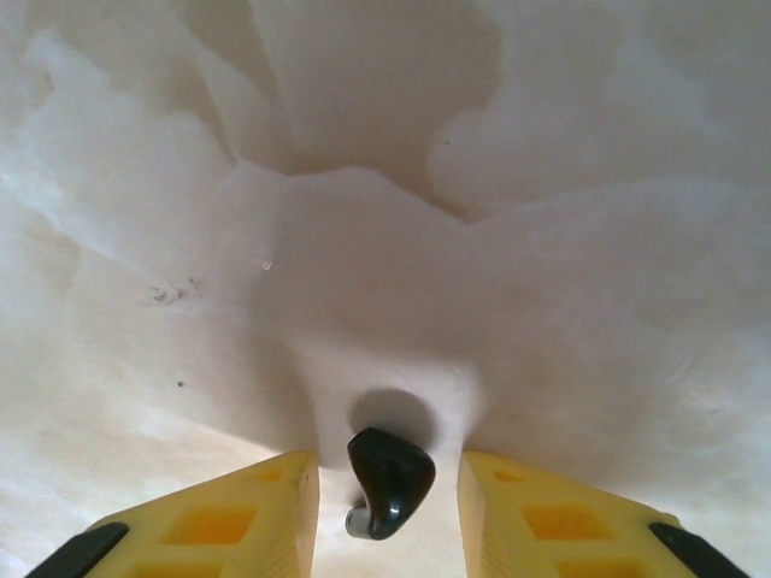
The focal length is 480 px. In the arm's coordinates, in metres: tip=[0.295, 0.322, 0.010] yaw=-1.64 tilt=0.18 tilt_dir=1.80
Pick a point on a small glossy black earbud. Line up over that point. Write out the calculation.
Small glossy black earbud: pixel (394, 470)
Going straight down, the gripper lands at: (388, 473)
Offset right in the image ~ 0.002 m
Offset up in the image ~ 0.007 m
Image right, in the arm's axes = (cos(yaw), sin(yaw)) = (cos(-1.64), sin(-1.64)) = (-0.069, -0.998)
Image up, in the arm's axes = (-sin(yaw), cos(yaw)) = (0.998, -0.069)
Move = offset right * image right + offset up * image up = 0.002 * (-0.069, -0.998) + 0.007 * (0.998, -0.069) = (0.007, -0.002) m
Goal = tip + move = (0.295, 0.322) + (0.007, -0.002) = (0.302, 0.320) m
Length of the move = sqrt(0.007**2 + (-0.002)**2) = 0.007 m
Lined up to begin with (within 0.02 m)? 0.007 < 0.02, so yes
